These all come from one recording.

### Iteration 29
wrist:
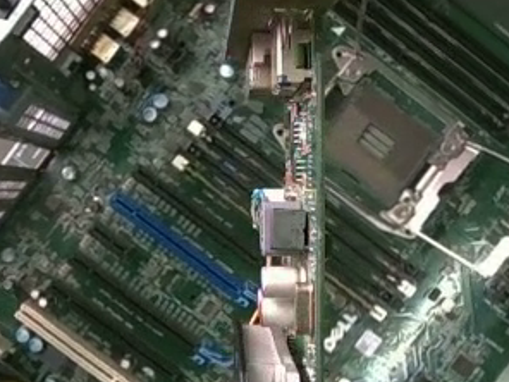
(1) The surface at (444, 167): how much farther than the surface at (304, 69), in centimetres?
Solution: 25.5 cm.
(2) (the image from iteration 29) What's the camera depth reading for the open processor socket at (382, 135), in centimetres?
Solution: 39.4 cm.

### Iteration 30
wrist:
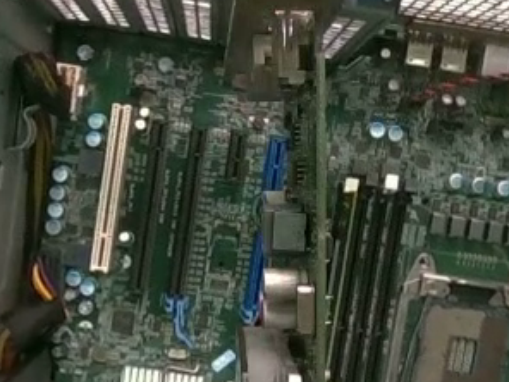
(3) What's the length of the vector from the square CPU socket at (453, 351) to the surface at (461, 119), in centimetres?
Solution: 12.5 cm.

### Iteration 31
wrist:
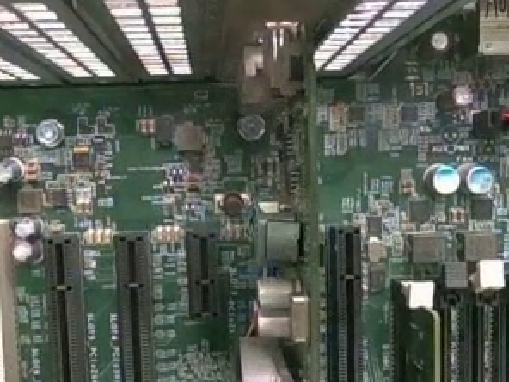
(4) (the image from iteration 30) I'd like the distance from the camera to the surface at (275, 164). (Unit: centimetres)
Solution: 35.2 cm.

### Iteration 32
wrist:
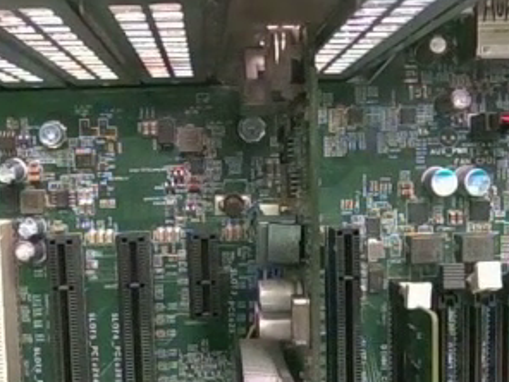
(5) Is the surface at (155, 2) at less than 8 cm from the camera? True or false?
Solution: False.
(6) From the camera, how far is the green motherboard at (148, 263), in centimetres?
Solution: 19.9 cm.
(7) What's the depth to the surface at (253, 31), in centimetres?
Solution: 13.1 cm.

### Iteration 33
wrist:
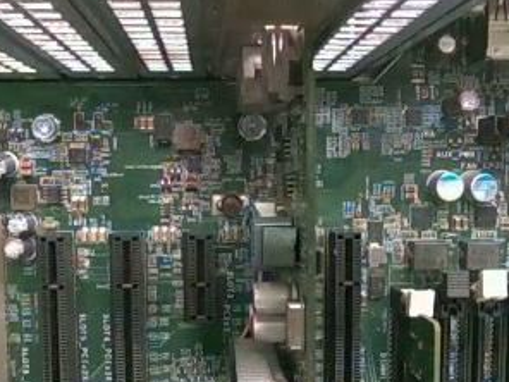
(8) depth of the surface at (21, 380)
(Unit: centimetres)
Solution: 19.1 cm.
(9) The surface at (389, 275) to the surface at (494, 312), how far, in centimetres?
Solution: 3.0 cm.
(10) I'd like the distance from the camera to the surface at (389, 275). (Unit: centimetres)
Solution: 19.8 cm.
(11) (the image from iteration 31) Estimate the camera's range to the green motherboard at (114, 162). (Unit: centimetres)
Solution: 19.7 cm.
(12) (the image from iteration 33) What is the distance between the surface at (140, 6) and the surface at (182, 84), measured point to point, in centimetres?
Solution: 8.3 cm.
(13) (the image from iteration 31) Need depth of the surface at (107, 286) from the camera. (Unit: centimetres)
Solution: 19.7 cm.
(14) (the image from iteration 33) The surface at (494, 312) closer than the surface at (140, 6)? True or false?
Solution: False.
